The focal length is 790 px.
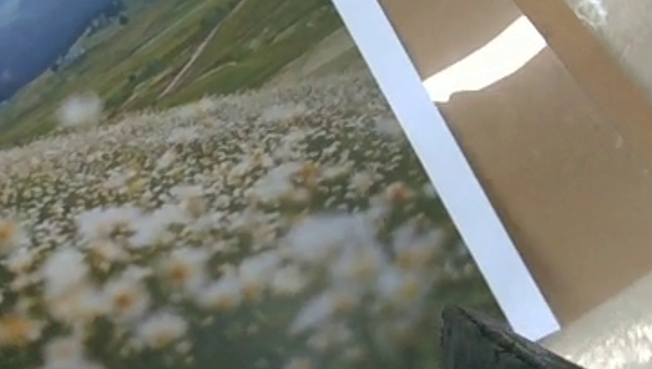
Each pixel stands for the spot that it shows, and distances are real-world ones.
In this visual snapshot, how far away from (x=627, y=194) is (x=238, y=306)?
0.164 m

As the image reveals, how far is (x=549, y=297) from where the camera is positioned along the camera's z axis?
34.2cm

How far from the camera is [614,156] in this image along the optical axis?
33.4 cm

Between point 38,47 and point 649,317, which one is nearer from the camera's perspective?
point 649,317

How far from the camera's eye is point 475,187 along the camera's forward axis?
1.114ft

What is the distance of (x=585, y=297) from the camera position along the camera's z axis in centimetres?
34.1

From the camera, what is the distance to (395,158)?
13.54 inches

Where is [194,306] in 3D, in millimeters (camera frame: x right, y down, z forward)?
(-57, 52, 331)

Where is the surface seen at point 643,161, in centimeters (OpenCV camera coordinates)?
(12.5, -0.9, 33.3)

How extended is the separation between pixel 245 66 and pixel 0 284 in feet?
0.520

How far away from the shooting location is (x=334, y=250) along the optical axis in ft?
1.103

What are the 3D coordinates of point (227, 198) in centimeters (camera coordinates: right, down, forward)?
(-4.4, 0.6, 34.1)

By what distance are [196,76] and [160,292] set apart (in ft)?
0.327

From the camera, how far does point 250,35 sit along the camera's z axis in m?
0.352

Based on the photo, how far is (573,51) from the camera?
0.333 meters

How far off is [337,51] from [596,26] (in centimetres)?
10.4

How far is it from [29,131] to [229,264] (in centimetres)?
11.6

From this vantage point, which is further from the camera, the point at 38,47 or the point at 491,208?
the point at 38,47

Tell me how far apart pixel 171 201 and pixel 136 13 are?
91mm

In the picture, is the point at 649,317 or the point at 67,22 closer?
the point at 649,317

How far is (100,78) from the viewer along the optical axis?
0.363 m
